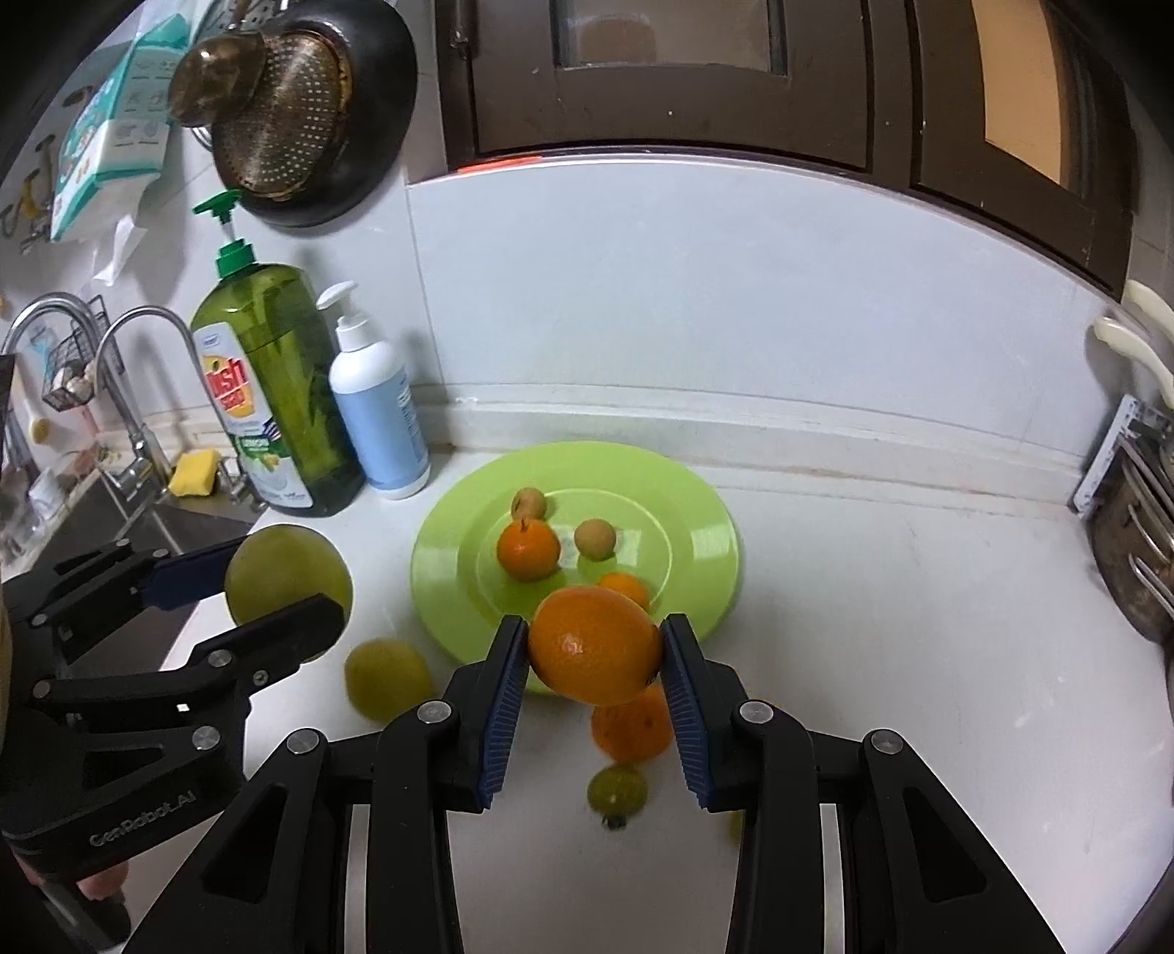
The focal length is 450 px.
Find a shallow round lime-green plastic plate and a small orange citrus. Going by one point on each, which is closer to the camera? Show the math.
Shallow round lime-green plastic plate: at (679, 541), depth ≈ 30.6 cm
Small orange citrus: at (633, 730), depth ≈ 18.8 cm
Depths: 18.8 < 30.6
Answer: small orange citrus
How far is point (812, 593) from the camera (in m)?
0.278
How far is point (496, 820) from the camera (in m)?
0.183
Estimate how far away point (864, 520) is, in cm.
32.4
